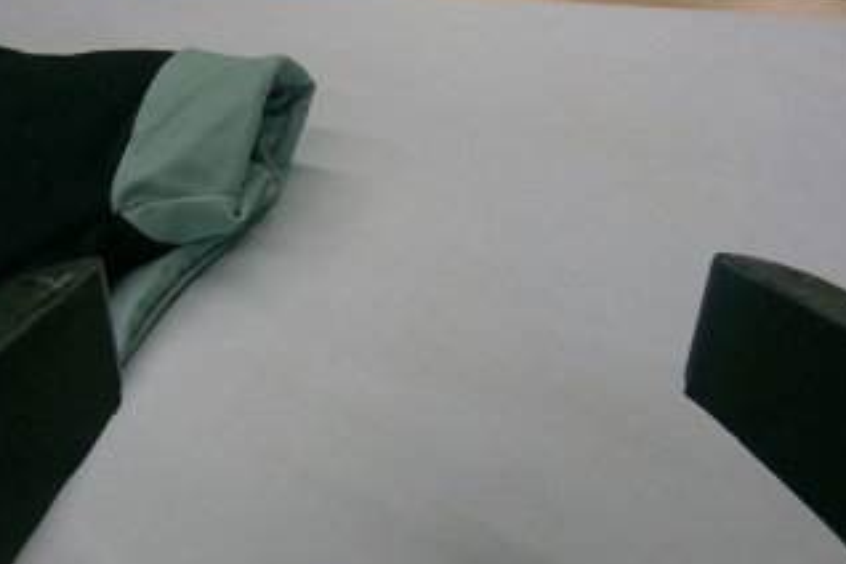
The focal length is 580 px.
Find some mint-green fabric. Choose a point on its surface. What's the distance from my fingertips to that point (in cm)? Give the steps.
Where the fingertips would meet: at (406, 320), depth ≈ 11.2 cm
Mint-green fabric: at (227, 105), depth ≈ 20.5 cm
Ahead = object depth - fingertip depth = 20.5 - 11.2 = 9.3 cm
Right of the fingertips ≈ -5.6 cm
Down from the fingertips ≈ -7.1 cm
Distance = √(ahead² + right² + down²) = √(9.3² + (-5.6)² + (-7.1)²) = 13.0 cm
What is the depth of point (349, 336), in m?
0.187
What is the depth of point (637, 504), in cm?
13.6
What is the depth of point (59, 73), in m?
0.250
